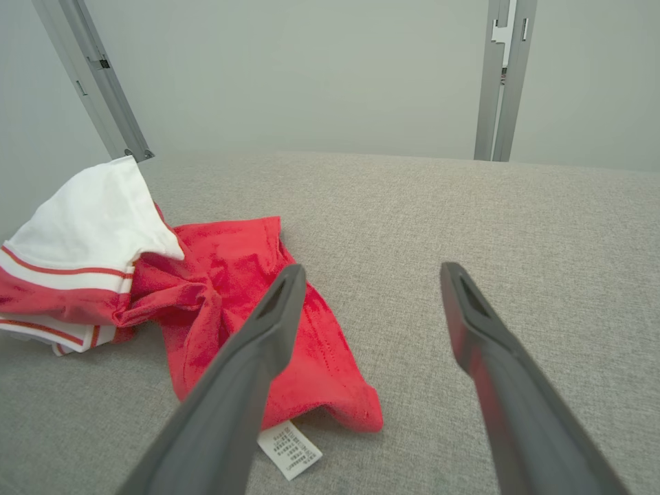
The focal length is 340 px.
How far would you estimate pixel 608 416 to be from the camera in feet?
0.533

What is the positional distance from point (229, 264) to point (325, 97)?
617mm

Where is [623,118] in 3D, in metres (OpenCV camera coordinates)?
(0.540, -0.239, 0.567)

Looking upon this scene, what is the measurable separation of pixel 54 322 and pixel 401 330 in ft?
0.803

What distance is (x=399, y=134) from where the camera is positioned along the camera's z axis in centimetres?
75.7

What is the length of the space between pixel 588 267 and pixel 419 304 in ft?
0.443

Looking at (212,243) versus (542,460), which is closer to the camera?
(542,460)

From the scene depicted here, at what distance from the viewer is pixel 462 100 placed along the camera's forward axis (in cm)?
66.5

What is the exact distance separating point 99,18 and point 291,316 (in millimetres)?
1151

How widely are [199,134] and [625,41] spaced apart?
982mm

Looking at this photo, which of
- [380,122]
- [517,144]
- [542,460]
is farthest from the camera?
[380,122]

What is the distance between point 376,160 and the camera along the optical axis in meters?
0.472

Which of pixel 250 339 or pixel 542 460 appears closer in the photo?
pixel 542 460

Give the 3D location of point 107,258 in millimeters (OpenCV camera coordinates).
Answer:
(-162, 8, 259)

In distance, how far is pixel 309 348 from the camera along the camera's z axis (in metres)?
0.217

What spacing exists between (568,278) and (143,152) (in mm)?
1164

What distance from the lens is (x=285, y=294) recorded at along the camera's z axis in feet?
0.310

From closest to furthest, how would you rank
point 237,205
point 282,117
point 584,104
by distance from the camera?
point 237,205 < point 584,104 < point 282,117

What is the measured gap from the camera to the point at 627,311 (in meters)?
0.205

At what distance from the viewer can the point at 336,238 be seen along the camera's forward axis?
0.314 m

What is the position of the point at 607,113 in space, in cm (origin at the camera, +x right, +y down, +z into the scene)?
(51.4, -25.0, 57.4)

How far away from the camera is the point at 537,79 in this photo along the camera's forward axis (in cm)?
59.2

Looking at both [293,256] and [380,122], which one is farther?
[380,122]
